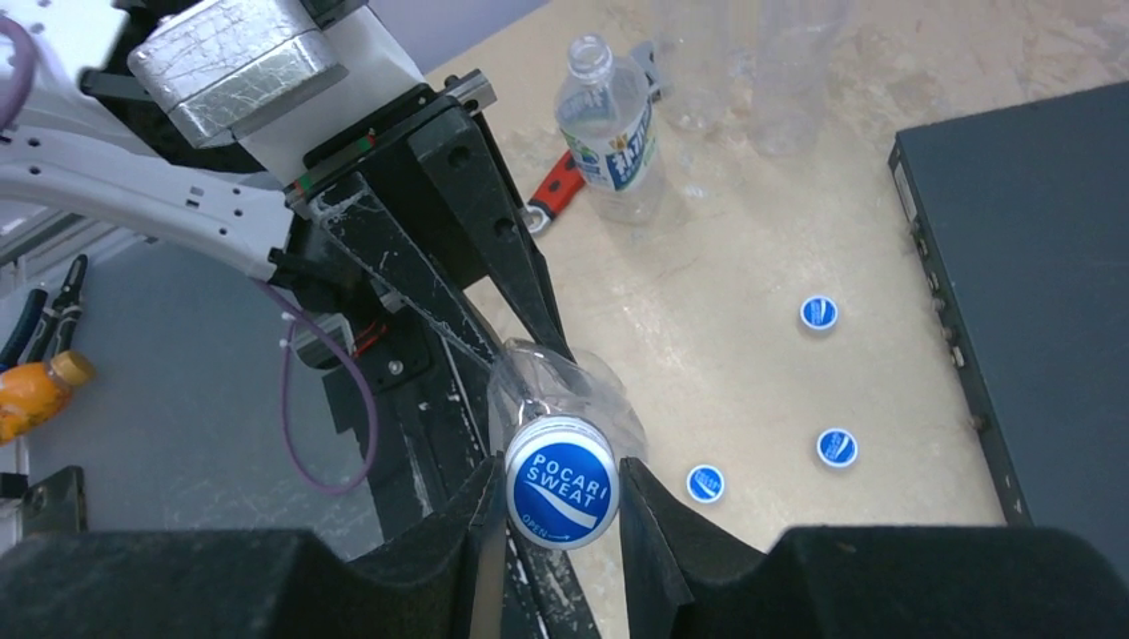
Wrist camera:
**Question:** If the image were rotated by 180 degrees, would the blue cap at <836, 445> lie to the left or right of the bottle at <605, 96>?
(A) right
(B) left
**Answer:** B

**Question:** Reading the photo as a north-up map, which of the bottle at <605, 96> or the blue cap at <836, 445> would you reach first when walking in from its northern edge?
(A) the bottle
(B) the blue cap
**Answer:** A

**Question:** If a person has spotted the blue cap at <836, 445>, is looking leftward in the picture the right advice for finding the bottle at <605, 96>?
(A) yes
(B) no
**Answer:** A

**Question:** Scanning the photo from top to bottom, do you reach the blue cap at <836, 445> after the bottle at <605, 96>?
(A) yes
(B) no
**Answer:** A

